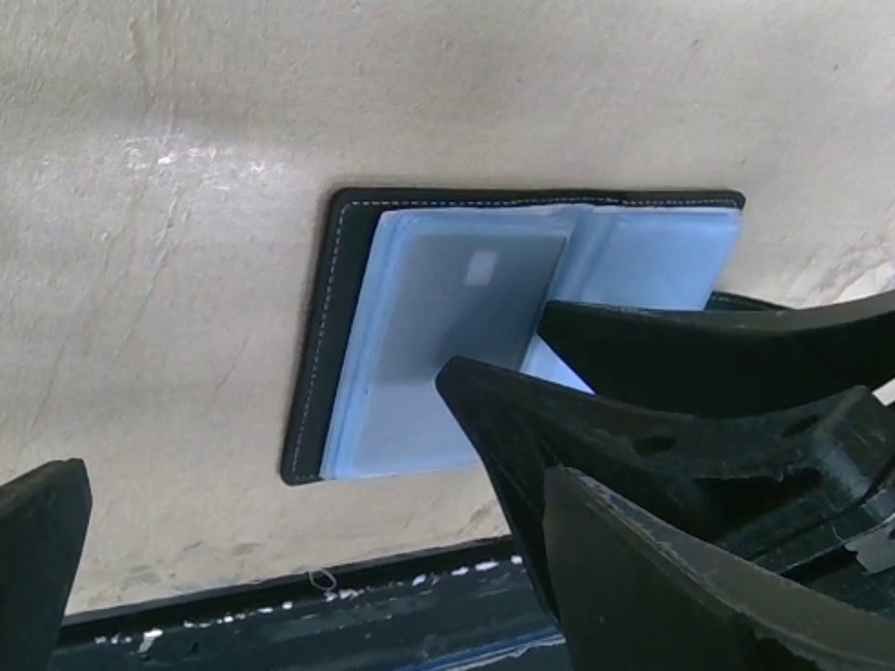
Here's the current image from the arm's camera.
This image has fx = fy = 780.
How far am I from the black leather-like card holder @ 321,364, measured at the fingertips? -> About 84 mm straight-line.
